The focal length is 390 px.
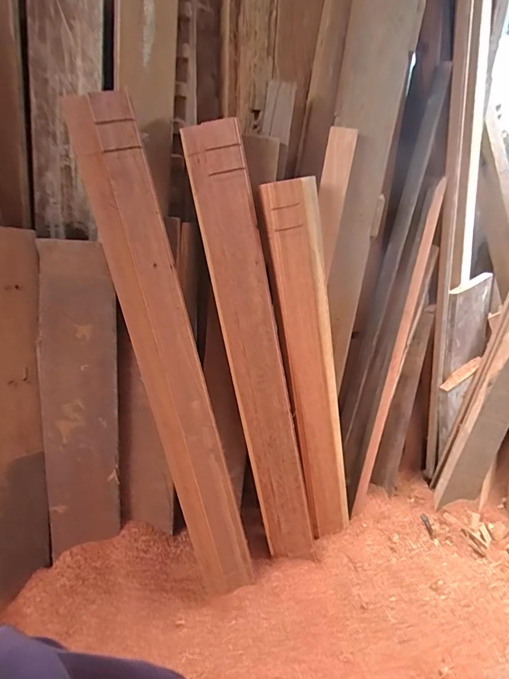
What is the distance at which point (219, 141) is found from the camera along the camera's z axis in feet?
2.201

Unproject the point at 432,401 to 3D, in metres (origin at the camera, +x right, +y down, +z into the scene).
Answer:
(0.504, 0.176, 1.113)

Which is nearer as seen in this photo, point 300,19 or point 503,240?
point 300,19

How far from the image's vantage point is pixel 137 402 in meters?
0.784

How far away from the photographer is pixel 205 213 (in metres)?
0.710

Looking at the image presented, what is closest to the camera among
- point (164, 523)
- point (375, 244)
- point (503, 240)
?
point (164, 523)

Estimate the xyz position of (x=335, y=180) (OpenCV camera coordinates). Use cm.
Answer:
(16.3, -32.0, 79.1)

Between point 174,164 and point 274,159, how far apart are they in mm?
190

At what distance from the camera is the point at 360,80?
0.741 meters

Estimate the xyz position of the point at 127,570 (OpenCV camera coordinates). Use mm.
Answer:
(-263, 478, 810)

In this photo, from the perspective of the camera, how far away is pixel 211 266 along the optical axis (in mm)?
724

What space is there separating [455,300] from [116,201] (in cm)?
85.8

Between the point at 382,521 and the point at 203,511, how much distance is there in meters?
0.538

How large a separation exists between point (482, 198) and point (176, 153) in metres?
0.975

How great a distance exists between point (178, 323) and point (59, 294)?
0.209 metres

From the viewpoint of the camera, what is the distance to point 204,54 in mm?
736

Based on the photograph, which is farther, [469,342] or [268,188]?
[469,342]

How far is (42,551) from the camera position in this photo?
2.600ft

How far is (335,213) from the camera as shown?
0.814m

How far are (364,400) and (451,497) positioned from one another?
429 millimetres

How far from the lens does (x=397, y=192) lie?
903 mm

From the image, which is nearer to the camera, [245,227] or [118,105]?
[118,105]

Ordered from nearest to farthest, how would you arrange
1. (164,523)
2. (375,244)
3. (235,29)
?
1. (235,29)
2. (164,523)
3. (375,244)
